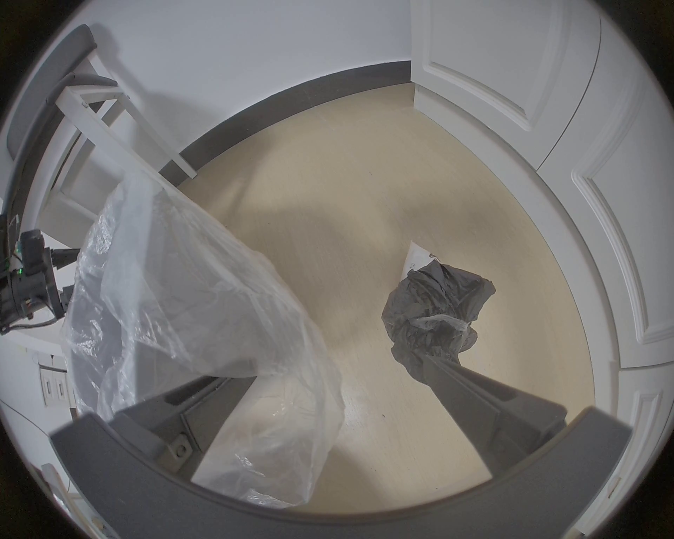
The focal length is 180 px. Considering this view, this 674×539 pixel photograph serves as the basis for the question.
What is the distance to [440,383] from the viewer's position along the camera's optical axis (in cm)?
7.4

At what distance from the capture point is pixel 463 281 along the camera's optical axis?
0.368 feet

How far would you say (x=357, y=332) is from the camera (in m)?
0.256

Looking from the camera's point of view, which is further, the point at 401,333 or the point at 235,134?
the point at 235,134

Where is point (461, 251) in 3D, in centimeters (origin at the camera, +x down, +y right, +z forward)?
(-3.0, 20.4, 26.4)

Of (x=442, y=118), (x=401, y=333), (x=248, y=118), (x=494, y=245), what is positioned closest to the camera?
(x=401, y=333)

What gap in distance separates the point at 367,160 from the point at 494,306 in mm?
371

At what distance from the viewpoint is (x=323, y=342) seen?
0.261 meters

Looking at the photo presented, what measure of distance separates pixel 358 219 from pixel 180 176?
676 mm

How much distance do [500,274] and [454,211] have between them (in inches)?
5.40

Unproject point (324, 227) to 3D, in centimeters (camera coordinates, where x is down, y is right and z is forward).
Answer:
(-7.6, -2.4, 32.2)

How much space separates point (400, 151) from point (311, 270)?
1.094 ft

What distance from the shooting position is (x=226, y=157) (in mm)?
485

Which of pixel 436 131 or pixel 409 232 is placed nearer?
pixel 409 232

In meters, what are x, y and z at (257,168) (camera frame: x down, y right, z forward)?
(-0.269, -0.214, 0.422)

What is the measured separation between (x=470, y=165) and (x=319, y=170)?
34.2 centimetres

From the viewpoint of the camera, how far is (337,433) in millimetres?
210

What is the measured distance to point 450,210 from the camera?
289mm

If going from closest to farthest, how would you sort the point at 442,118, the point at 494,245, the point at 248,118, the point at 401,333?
1. the point at 401,333
2. the point at 494,245
3. the point at 442,118
4. the point at 248,118

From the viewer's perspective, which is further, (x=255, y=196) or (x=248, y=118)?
(x=248, y=118)

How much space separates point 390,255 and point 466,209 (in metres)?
0.178

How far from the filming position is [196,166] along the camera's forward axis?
48.8 centimetres

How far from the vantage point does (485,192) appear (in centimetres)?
28.8
